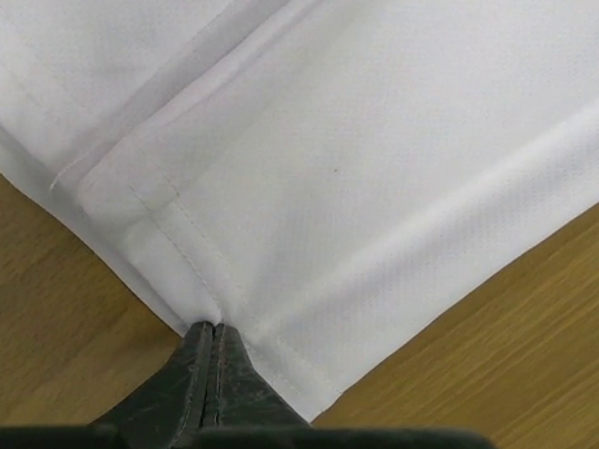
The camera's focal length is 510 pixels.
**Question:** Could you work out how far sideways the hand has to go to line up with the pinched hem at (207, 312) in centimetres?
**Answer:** 0.2cm left

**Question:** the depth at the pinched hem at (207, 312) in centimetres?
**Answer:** 14.9cm

